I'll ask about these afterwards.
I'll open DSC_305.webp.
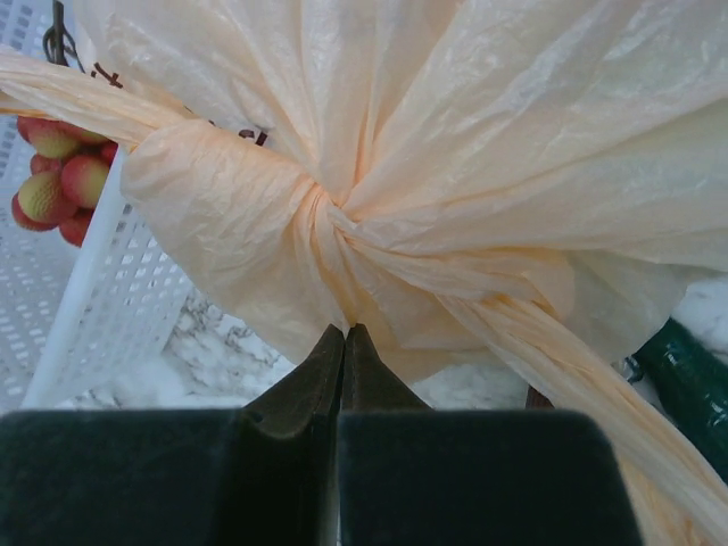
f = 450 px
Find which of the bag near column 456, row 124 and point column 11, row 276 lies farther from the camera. point column 11, row 276
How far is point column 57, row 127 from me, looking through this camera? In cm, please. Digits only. 31
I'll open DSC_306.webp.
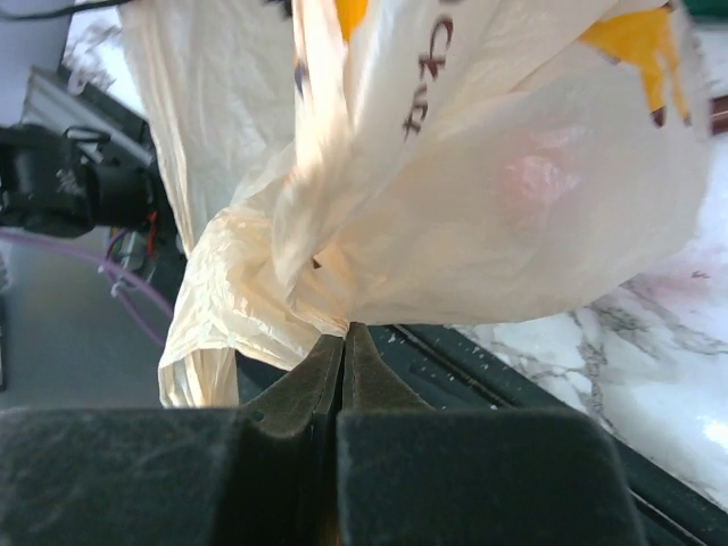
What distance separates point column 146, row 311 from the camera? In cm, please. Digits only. 49
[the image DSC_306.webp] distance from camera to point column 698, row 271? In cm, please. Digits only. 25
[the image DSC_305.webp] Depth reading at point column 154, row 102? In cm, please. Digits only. 14
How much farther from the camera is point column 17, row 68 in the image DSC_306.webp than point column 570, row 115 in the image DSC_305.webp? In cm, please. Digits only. 46
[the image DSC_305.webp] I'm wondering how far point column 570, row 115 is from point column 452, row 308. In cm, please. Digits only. 6
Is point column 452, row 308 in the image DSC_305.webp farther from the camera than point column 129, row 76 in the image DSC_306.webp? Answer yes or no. No
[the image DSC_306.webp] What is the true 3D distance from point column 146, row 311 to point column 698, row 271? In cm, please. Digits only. 49
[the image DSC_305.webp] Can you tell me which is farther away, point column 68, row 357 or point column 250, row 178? point column 68, row 357
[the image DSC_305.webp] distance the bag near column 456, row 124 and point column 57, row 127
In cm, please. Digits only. 31
